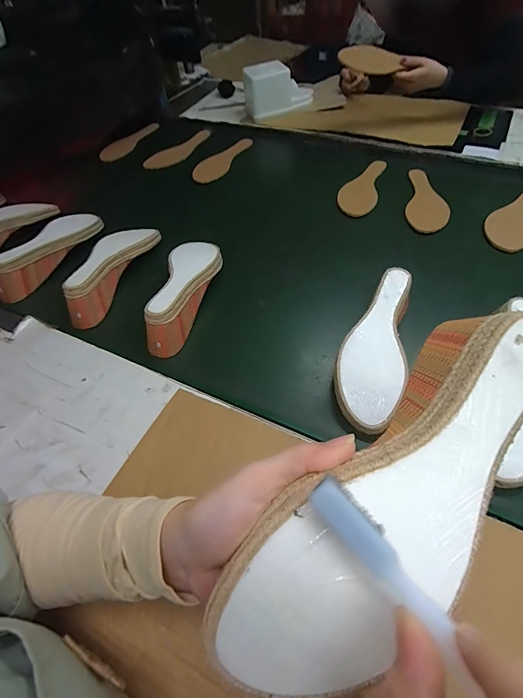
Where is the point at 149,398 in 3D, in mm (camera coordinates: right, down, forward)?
(-144, 64, 457)

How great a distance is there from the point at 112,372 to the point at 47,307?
0.281m

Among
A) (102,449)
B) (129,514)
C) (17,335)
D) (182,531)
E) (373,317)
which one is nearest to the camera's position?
(182,531)

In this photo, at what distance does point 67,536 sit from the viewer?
0.237 meters

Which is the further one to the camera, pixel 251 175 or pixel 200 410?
pixel 251 175

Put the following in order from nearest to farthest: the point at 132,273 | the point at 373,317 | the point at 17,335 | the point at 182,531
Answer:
the point at 182,531 < the point at 373,317 < the point at 17,335 < the point at 132,273

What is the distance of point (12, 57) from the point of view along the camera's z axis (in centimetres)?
71.4

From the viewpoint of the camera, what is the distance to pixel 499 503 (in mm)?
365

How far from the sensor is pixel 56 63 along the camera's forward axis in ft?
2.611

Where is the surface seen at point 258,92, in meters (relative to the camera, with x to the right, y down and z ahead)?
(-0.008, -0.683, 0.944)

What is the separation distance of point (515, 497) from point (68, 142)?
48.56 inches

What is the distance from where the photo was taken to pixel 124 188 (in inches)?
37.91

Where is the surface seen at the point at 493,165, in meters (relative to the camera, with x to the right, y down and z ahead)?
(0.514, -0.406, 0.785)

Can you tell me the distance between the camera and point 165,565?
0.192m

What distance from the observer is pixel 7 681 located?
0.587 ft

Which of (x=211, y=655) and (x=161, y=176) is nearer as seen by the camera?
(x=211, y=655)

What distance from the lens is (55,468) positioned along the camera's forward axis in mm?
410

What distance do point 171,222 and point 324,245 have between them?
0.401 meters

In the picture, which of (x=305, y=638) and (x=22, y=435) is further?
(x=22, y=435)

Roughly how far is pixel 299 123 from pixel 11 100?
0.688 meters

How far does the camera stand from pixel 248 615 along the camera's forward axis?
0.160 meters

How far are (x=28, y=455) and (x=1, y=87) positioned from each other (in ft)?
2.596
